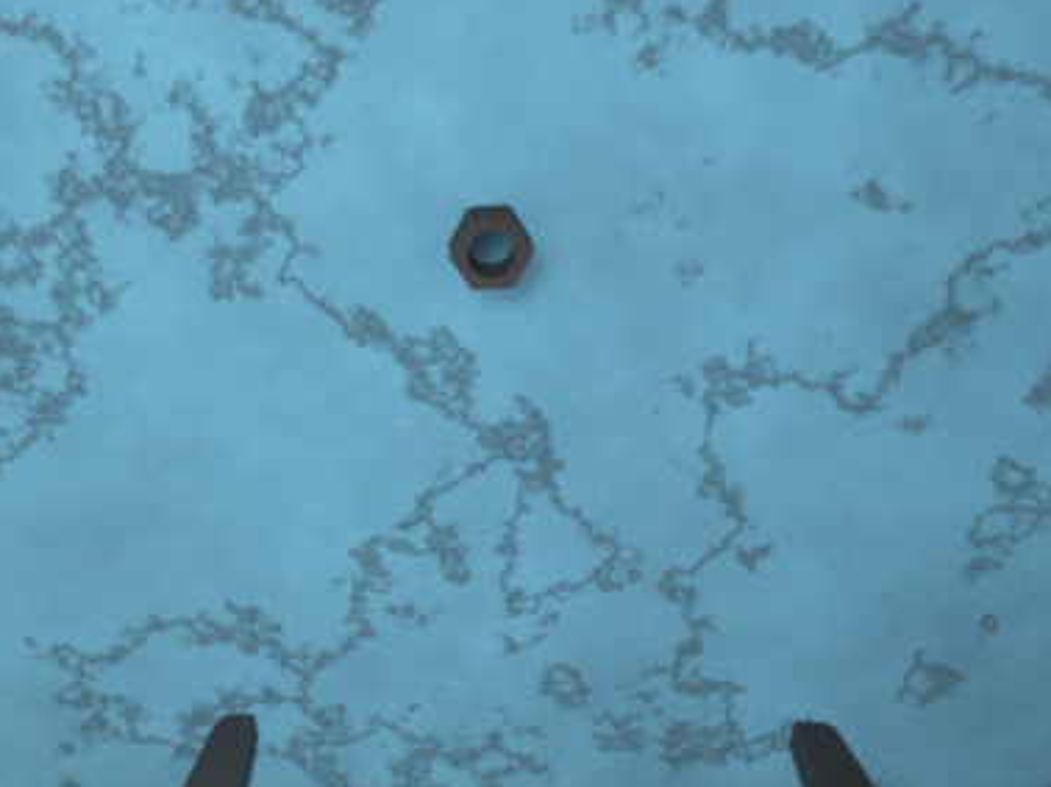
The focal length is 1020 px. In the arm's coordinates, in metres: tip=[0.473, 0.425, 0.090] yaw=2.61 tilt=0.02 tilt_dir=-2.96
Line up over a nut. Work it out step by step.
Nut: at (496, 271)
Spot straight below the gripper: (479, 253)
Offset right in the picture ≈ 0.004 m
Offset up in the picture ≈ -0.003 m
Picture right, in the arm's axes = (cos(yaw), sin(yaw)) = (cos(2.61), sin(2.61)) = (-0.862, 0.507)
Picture up, in the arm's axes = (-sin(yaw), cos(yaw)) = (-0.507, -0.862)
Move = offset right * picture right + offset up * picture up = 0.004 * (-0.862, 0.507) + (-0.003) * (-0.507, -0.862) = (-0.002, 0.005) m
Target = tip + move = (0.473, 0.425) + (-0.002, 0.005) = (0.471, 0.430) m
Distance to move = sqrt((-0.002)^2 + 0.005^2) = 0.005 m
Lined up before moving (within 0.02 m)? 0.005 < 0.02, so yes
